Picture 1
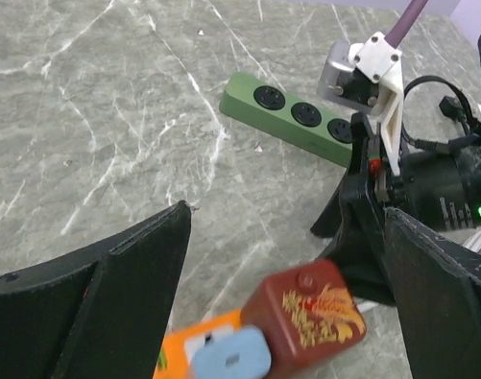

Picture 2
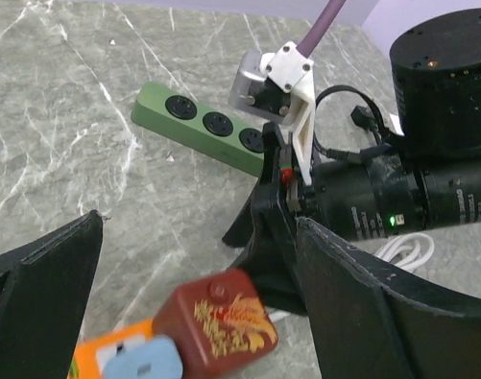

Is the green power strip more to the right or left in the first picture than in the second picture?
right

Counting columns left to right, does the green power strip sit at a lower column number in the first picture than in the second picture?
no

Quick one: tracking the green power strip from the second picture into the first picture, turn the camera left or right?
right

